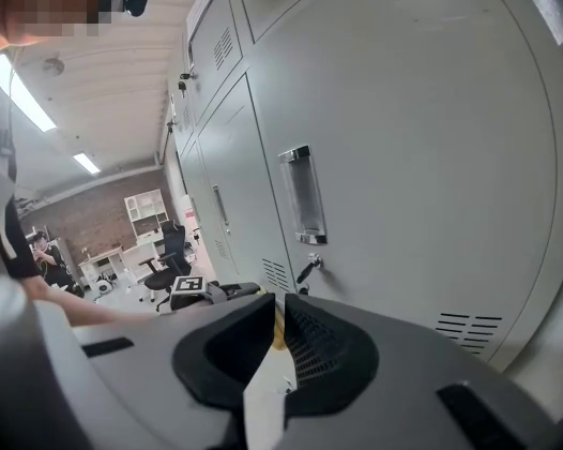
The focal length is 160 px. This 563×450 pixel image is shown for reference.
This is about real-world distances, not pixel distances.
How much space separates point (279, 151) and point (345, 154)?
0.287 feet

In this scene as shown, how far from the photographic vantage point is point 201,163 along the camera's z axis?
412 mm

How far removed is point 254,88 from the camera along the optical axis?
0.593ft

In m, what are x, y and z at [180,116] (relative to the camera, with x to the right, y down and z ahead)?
(-0.365, -0.388, 0.455)

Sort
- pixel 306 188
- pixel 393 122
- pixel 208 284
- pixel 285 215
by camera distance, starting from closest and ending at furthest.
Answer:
pixel 393 122, pixel 306 188, pixel 285 215, pixel 208 284

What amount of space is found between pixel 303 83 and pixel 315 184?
0.352 feet

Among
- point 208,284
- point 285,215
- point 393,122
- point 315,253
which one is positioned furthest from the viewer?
point 208,284

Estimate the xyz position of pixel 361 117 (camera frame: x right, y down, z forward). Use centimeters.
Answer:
(6.5, -8.6, 10.8)

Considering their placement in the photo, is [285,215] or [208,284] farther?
[208,284]

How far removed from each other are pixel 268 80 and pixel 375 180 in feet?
0.577

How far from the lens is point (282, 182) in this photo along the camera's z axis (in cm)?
20.9

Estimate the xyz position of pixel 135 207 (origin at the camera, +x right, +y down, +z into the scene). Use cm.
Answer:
(-346.7, -38.4, 304.5)

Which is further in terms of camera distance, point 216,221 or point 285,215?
point 216,221

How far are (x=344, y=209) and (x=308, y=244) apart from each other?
0.067 m

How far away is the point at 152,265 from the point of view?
1870mm

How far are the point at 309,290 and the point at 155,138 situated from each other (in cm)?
421.5

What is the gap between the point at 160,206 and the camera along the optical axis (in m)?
3.366

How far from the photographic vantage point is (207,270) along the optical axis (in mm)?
1848

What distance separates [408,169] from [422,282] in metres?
0.096

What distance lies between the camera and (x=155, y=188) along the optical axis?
3288 millimetres

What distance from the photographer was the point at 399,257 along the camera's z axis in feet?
0.401

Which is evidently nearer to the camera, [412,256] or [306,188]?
[412,256]

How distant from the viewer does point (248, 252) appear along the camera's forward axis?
0.364 m
